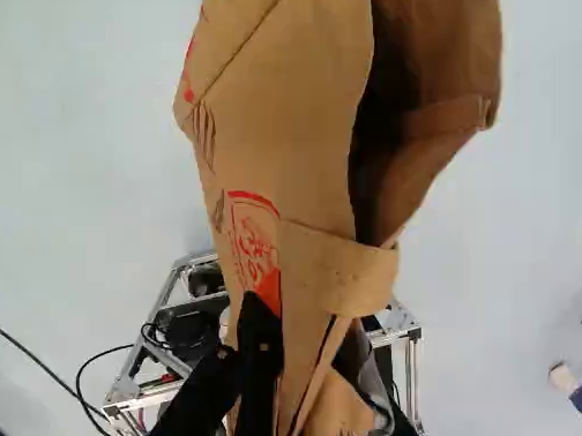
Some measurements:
Seen from the camera, pixel column 580, row 50 lies at a depth of 88.8 cm.
Seen from the camera, pixel column 1, row 213 lies at a depth of 81.0 cm.
Seen from the camera, pixel column 444, row 410 lies at a depth of 141.8 cm.
Seen from the camera, pixel column 372, row 420 lies at a depth of 9.4 cm.
Seen from the camera, pixel column 153, row 197 lies at a depth of 86.5 cm.
Seen from the camera, pixel column 472, row 410 lies at a depth of 145.2 cm.
